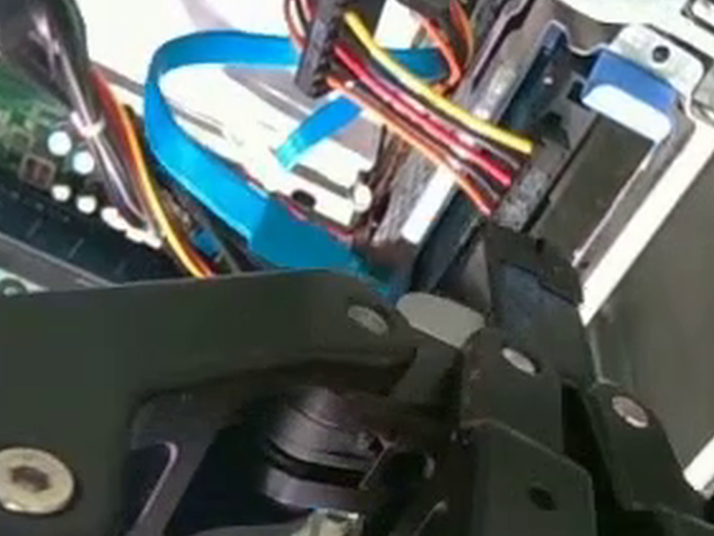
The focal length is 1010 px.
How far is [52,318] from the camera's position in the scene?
0.304 ft

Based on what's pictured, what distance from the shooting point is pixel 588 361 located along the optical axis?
0.14 meters

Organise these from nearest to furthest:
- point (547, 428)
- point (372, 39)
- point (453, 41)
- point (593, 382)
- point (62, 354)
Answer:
point (62, 354)
point (547, 428)
point (593, 382)
point (372, 39)
point (453, 41)

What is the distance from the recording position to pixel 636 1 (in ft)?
0.54

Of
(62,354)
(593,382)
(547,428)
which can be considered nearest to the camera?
(62,354)

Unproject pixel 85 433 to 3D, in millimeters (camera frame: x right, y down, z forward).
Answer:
(-22, 13, 82)

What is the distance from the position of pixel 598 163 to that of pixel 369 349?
0.10 m

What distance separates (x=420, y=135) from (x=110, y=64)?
202mm

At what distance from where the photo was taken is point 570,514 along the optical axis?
0.09m

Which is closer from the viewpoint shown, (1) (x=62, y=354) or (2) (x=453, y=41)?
(1) (x=62, y=354)

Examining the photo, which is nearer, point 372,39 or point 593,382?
point 593,382

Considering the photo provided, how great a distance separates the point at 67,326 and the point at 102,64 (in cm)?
29.1

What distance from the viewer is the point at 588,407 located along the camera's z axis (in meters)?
0.13

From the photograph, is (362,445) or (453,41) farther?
(453,41)

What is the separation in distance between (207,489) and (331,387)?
0.056ft

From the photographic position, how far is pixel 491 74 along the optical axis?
0.658 feet

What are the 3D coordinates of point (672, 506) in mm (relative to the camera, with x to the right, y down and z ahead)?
(36, 28, 112)

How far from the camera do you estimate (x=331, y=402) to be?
4.39 inches

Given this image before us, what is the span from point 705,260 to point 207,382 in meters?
0.24

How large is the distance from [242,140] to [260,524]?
0.21 meters

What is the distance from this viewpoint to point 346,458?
0.374 ft

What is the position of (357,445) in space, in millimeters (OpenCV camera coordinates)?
(0, 20, 114)

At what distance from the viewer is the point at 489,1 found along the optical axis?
0.25 meters
